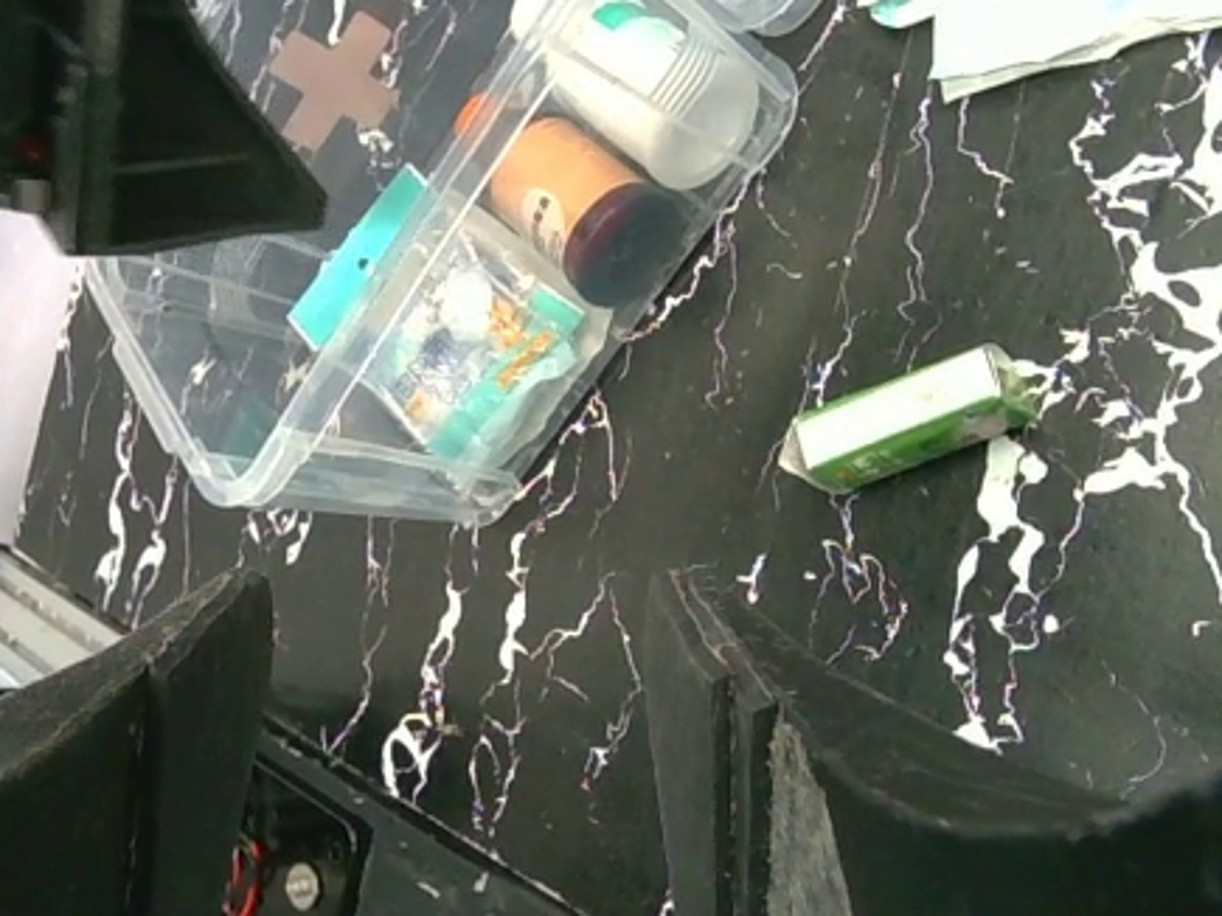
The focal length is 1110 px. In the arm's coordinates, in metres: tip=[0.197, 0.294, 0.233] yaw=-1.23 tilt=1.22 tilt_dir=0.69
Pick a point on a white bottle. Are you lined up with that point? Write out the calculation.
White bottle: at (655, 88)
Going straight down, the gripper lands at: (1001, 640)
Gap right in the image ≈ -0.061 m
Gap up in the image ≈ 0.162 m
Image right, in the arm's axes = (cos(yaw), sin(yaw)) = (cos(-1.23), sin(-1.23)) = (0.334, -0.942)
Image up, in the arm's axes = (-sin(yaw), cos(yaw)) = (0.942, 0.334)
Move = gap right × image right + gap up × image up = -0.061 × (0.334, -0.942) + 0.162 × (0.942, 0.334) = (0.132, 0.112) m
New position = tip + move = (0.197, 0.294) + (0.132, 0.112) = (0.329, 0.406) m
Distance to move = √(0.132² + 0.112²) = 0.173 m
Lined up (within 0.02 m)? 0.173 ≥ 0.02, so no
